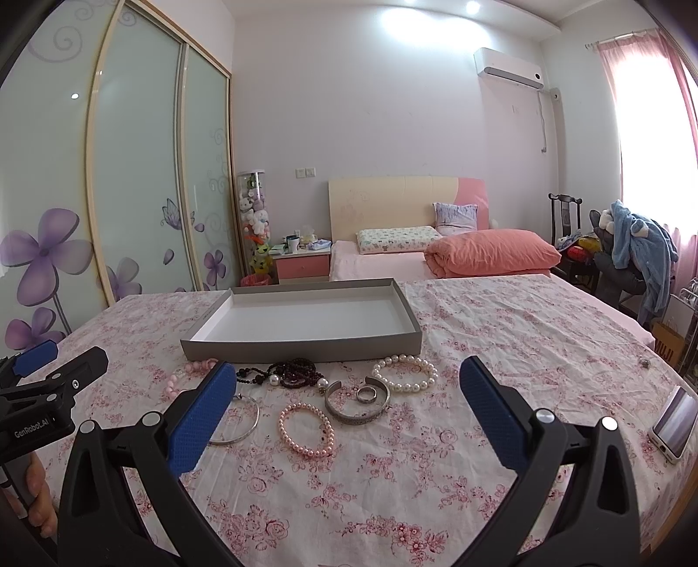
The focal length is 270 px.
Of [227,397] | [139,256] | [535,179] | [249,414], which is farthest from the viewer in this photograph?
[535,179]

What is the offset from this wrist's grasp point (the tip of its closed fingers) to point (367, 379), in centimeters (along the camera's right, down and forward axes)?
(2.0, 6.9, 15.1)

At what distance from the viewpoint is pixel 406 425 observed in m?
0.220

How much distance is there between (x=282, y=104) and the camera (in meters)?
1.991

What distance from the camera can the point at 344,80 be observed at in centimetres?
193.0

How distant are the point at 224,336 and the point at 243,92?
254.7 centimetres

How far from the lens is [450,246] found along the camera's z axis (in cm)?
126.1

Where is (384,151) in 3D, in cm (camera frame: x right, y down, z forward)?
(31.9, -115.9, 217.2)

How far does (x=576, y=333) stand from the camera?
30.8 cm

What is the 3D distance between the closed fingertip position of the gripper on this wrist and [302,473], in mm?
131

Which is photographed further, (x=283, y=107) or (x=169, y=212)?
(x=283, y=107)

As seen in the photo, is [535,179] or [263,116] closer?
[263,116]

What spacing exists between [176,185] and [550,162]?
11.576 ft

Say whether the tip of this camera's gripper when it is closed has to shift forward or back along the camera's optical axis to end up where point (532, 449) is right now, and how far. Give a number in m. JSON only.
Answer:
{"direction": "back", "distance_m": 0.079}

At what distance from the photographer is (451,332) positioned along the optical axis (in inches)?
14.47

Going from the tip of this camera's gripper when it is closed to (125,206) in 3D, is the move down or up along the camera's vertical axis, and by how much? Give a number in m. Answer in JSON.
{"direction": "up", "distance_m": 0.404}

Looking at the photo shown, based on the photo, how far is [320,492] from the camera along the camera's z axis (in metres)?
0.158

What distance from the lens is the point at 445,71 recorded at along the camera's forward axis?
1.881 metres

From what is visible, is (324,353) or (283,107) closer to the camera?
(324,353)

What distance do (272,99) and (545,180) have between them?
2935mm

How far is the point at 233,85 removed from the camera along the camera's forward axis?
6.170ft

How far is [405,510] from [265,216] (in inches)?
90.02

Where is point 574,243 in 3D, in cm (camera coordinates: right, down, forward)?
(194.4, -34.3, 168.6)

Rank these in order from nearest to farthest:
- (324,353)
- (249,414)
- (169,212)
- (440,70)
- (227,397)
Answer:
(227,397) < (249,414) < (324,353) < (169,212) < (440,70)

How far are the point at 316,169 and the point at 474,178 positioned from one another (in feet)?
4.847

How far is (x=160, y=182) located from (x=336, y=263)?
4.125 feet

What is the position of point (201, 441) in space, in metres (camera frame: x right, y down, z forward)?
(-0.050, 0.053, 0.069)
